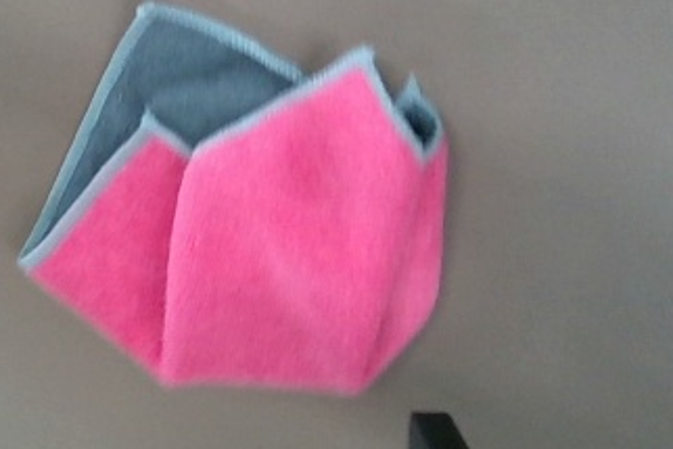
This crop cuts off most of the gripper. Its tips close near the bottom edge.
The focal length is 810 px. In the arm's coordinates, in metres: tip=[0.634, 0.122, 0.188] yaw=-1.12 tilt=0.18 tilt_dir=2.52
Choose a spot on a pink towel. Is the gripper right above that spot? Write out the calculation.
Pink towel: pixel (241, 224)
Spot straight below the gripper: (264, 204)
Gap right in the picture ≈ -0.010 m
Gap up in the picture ≈ -0.009 m
Picture right, in the arm's axes = (cos(yaw), sin(yaw)) = (cos(-1.12), sin(-1.12)) = (0.436, -0.900)
Picture up, in the arm's axes = (-sin(yaw), cos(yaw)) = (0.900, 0.436)
Move = gap right × picture right + gap up × picture up = -0.010 × (0.436, -0.900) + (-0.009) × (0.900, 0.436) = (-0.012, 0.005) m
Goal = tip + move = (0.634, 0.122) + (-0.012, 0.005) = (0.622, 0.127) m
Distance to move = √((-0.012)² + 0.005²) = 0.013 m
Lined up (within 0.02 m)? 0.013 < 0.02, so yes
